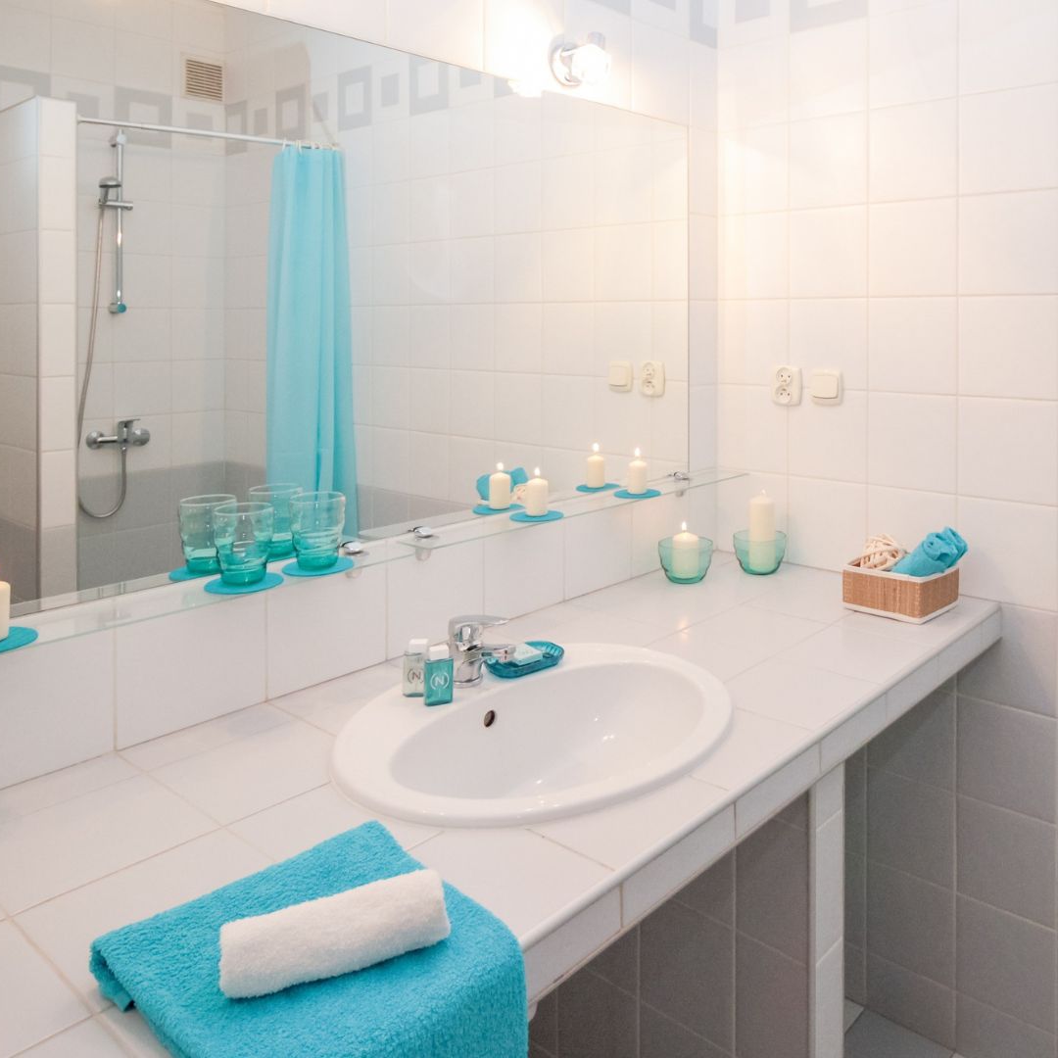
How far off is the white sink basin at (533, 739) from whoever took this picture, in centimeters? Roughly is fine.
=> It's 160 centimeters away.
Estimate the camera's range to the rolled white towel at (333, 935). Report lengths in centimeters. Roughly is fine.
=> About 97 centimeters.
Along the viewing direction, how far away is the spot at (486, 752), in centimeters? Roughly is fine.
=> 154 centimeters.
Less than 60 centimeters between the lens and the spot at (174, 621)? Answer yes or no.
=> no
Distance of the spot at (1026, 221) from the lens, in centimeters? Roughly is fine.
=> Looks like 183 centimeters.
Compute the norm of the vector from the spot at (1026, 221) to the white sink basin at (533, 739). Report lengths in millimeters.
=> About 1100 millimeters, straight-line.
